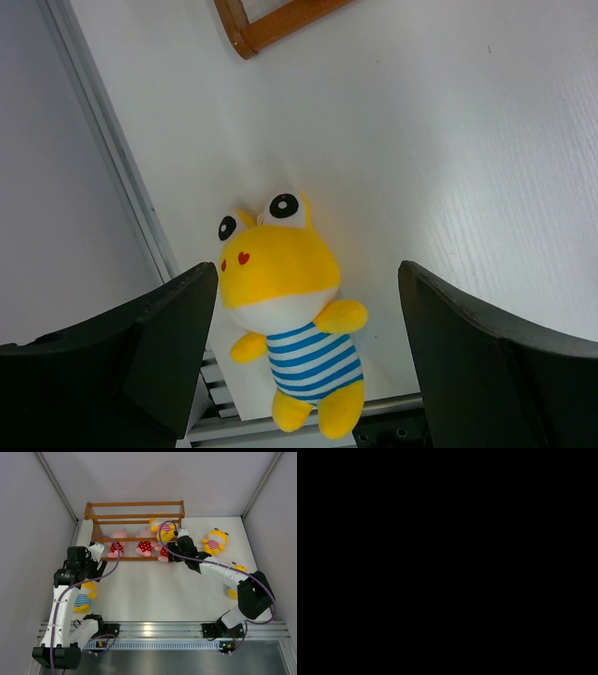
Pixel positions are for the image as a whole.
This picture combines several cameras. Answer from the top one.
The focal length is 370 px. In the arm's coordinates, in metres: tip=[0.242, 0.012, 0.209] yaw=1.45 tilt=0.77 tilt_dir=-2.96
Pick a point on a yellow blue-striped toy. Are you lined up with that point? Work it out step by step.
Yellow blue-striped toy: at (294, 309)
Going straight down, the gripper lands at: (370, 216)
Offset right in the image ≈ -0.047 m
Offset up in the image ≈ -0.065 m
Image right, in the arm's axes = (cos(yaw), sin(yaw)) = (cos(1.45), sin(1.45)) = (0.121, 0.993)
Image up, in the arm's axes = (-sin(yaw), cos(yaw)) = (-0.993, 0.121)
Move = offset right · image right + offset up · image up = -0.047 · (0.121, 0.993) + (-0.065) · (-0.993, 0.121) = (0.059, -0.055) m
New position = tip + move = (0.242, 0.012) + (0.059, -0.055) = (0.301, -0.043) m
Distance to move = √(0.059² + (-0.055)²) = 0.081 m
Lined up (within 0.02 m)? 0.081 ≥ 0.02, so no
